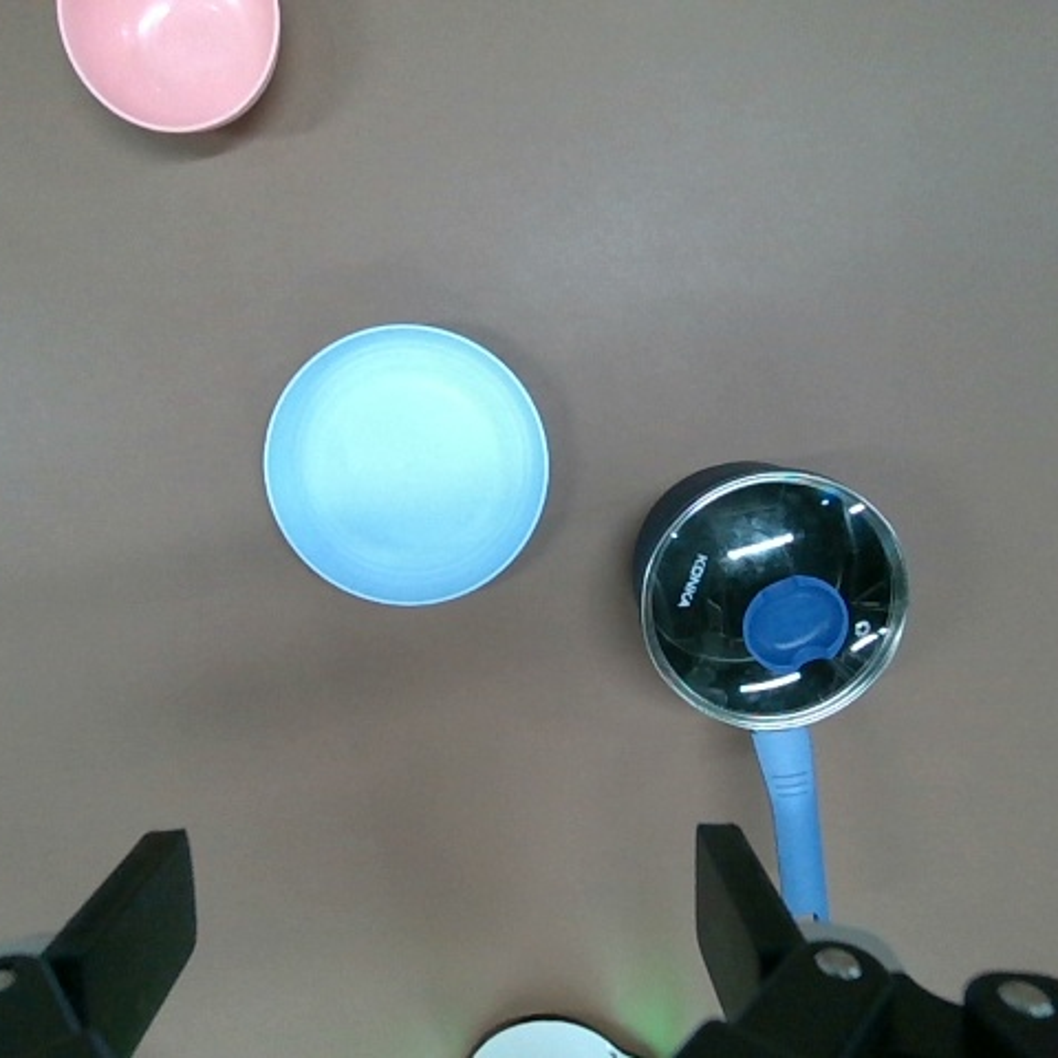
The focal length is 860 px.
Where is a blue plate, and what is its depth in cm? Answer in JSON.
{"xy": [406, 463], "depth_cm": 61.5}
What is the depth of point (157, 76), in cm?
55.6
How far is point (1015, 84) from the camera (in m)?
0.55
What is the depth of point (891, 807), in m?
0.66
